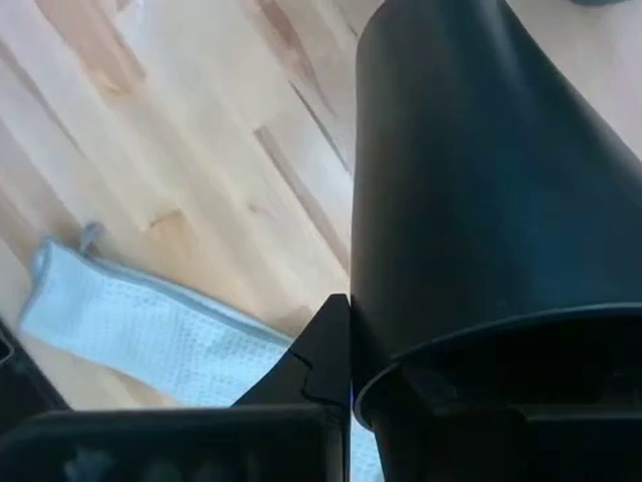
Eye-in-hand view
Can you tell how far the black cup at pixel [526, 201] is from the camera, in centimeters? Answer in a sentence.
The image puts the black cup at pixel [526, 201] at a depth of 8.1 centimeters.
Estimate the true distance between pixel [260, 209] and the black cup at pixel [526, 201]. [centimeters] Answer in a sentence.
The estimated distance from the black cup at pixel [526, 201] to pixel [260, 209] is 27.9 centimeters.
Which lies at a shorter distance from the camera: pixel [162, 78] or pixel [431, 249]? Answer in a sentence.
Of pixel [162, 78] and pixel [431, 249], nearest the camera position is pixel [431, 249].
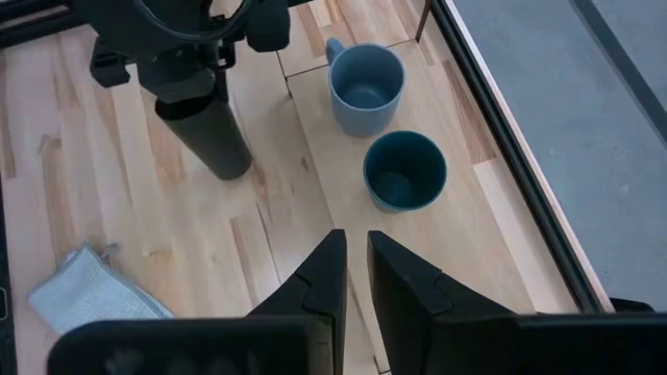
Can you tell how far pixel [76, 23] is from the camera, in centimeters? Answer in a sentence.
The image puts pixel [76, 23] at a depth of 57.5 centimeters.
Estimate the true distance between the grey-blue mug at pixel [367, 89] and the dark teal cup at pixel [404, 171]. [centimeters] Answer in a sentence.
The estimated distance from the dark teal cup at pixel [404, 171] to the grey-blue mug at pixel [367, 89] is 12.8 centimeters.
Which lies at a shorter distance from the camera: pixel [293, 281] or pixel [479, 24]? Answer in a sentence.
Of pixel [293, 281] and pixel [479, 24], nearest the camera position is pixel [293, 281].
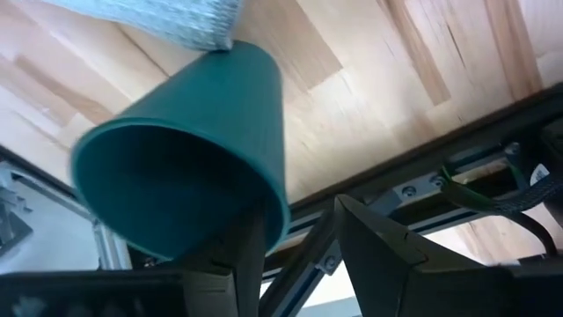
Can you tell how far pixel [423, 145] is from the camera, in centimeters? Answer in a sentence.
The image puts pixel [423, 145] at a depth of 20.2 centimeters.
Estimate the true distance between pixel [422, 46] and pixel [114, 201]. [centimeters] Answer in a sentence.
The estimated distance from pixel [114, 201] to pixel [422, 46] is 17.4 centimeters.
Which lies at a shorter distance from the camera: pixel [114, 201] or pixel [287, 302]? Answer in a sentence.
Of pixel [114, 201] and pixel [287, 302], nearest the camera position is pixel [114, 201].
